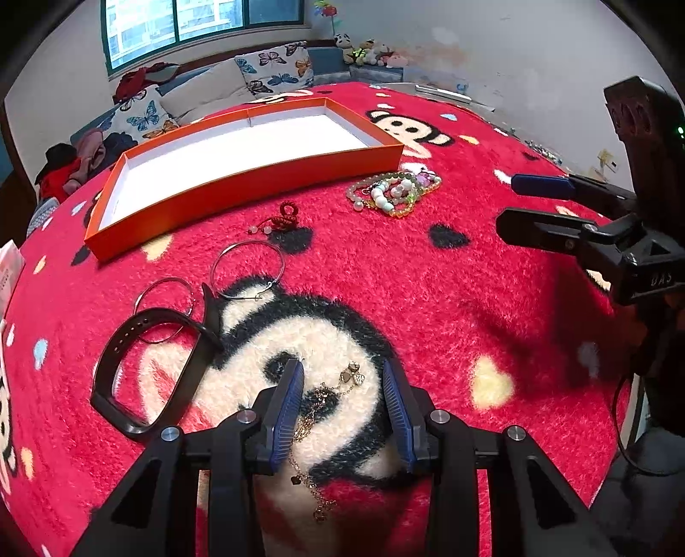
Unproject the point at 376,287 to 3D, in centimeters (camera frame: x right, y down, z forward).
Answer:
(2.0, -0.6, 15.6)

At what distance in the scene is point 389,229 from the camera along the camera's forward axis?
19.0 cm

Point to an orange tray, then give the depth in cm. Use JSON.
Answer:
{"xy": [240, 180], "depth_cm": 17.8}

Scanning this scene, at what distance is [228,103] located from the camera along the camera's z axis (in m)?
1.254

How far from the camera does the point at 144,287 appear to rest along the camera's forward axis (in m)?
0.149

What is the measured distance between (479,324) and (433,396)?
0.181 feet

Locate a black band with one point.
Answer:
[146,369]

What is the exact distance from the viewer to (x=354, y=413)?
0.116 metres

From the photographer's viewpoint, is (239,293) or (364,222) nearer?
(239,293)

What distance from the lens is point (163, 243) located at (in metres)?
0.172

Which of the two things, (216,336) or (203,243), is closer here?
(216,336)

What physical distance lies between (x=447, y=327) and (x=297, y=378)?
8.8 cm

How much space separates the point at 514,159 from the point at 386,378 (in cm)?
39.2

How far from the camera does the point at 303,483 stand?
0.314 feet

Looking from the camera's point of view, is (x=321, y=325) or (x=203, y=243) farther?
(x=203, y=243)

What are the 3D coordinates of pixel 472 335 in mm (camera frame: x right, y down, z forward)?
(76, 22, 140)

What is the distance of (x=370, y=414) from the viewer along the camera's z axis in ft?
0.378

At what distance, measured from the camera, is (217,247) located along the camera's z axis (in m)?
0.171

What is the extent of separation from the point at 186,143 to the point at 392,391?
375mm

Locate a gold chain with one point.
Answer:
(304, 428)
